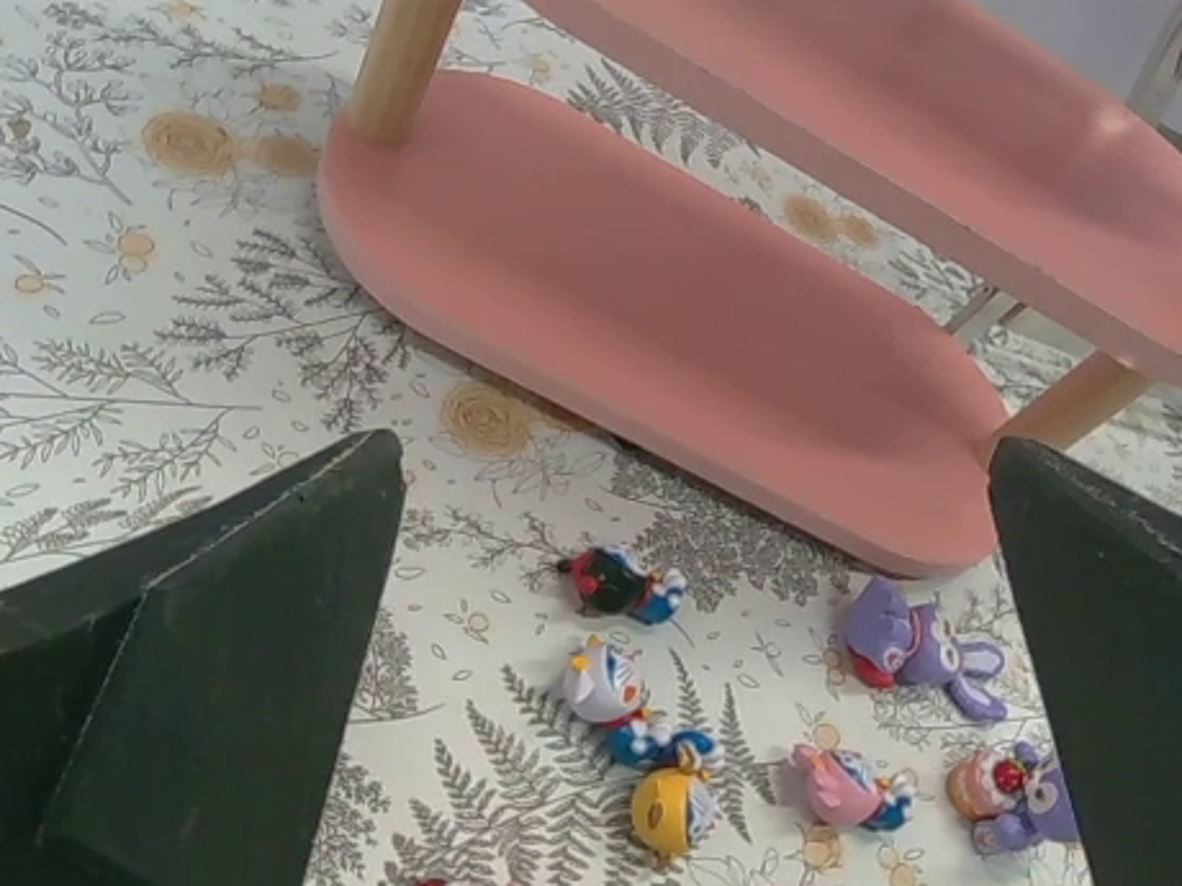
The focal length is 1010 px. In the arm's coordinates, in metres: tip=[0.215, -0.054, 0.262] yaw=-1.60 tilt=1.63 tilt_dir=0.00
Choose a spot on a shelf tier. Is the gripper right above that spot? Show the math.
Shelf tier: at (522, 234)
Going straight down, the gripper lands at: (309, 876)
Gap right in the picture ≈ 0.017 m
Gap up in the picture ≈ 0.270 m
Picture right, in the arm's axes = (cos(yaw), sin(yaw)) = (cos(-1.60), sin(-1.60)) = (-0.029, -1.000)
Picture up, in the arm's axes = (-sin(yaw), cos(yaw)) = (1.000, -0.029)
Move = gap right × picture right + gap up × picture up = 0.017 × (-0.029, -1.000) + 0.270 × (1.000, -0.029) = (0.270, -0.025) m
Goal = tip + move = (0.215, -0.054) + (0.270, -0.025) = (0.485, -0.079) m
Distance to move = √(0.270² + (-0.025)²) = 0.271 m
Lined up (within 0.02 m)? 0.271 ≥ 0.02, so no
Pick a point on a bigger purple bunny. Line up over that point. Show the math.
Bigger purple bunny: at (898, 640)
Going straight down, the gripper lands at: (309, 876)
Gap right in the picture ≈ 0.211 m
Gap up in the picture ≈ 0.114 m
Picture right, in the arm's axes = (cos(yaw), sin(yaw)) = (cos(-1.60), sin(-1.60)) = (-0.029, -1.000)
Picture up, in the arm's axes = (-sin(yaw), cos(yaw)) = (1.000, -0.029)
Move = gap right × picture right + gap up × picture up = 0.211 × (-0.029, -1.000) + 0.114 × (1.000, -0.029) = (0.108, -0.214) m
Goal = tip + move = (0.215, -0.054) + (0.108, -0.214) = (0.323, -0.268) m
Distance to move = √(0.108² + (-0.214)²) = 0.240 m
Lined up to begin with (within 0.02 m)? 0.240 ≥ 0.02, so no
